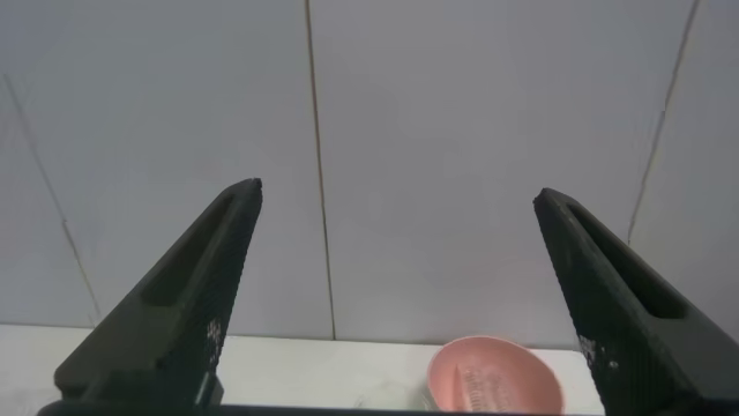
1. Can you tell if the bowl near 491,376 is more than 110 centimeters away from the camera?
nope
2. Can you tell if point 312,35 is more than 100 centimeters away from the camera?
nope
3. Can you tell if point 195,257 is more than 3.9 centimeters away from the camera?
yep
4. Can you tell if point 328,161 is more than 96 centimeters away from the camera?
nope
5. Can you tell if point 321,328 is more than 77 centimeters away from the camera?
nope
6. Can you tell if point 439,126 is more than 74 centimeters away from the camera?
nope
